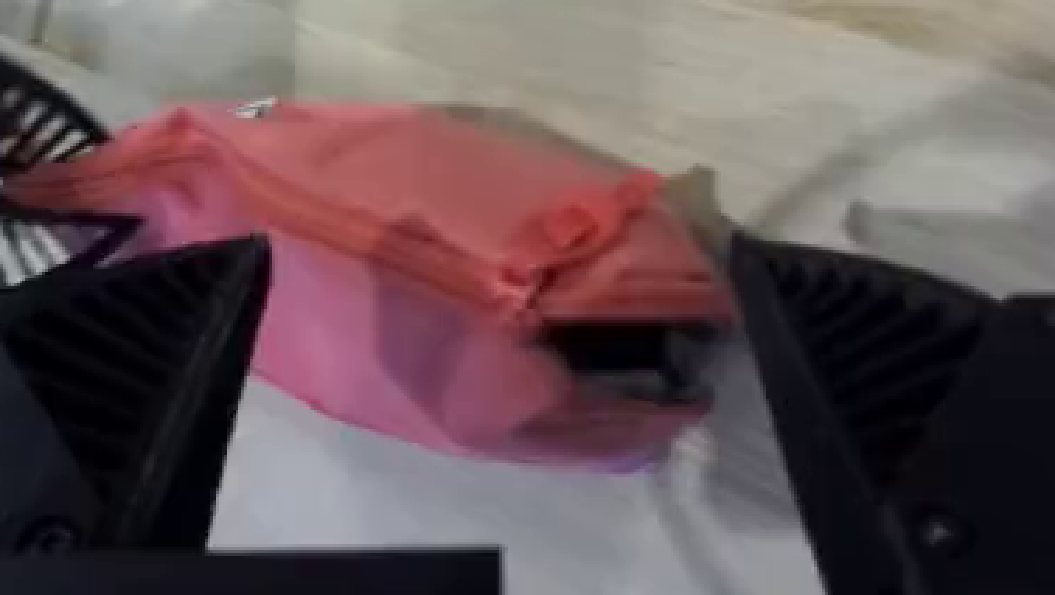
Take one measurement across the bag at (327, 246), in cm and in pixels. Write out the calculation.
Real size ≈ 18.1 cm
Endpoints: (53, 165), (677, 351)
Size in the image = √((677 - 53)² + (351 - 165)²) = 651 px
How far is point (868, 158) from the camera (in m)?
0.285
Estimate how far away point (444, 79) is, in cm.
33.7
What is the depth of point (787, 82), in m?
0.293
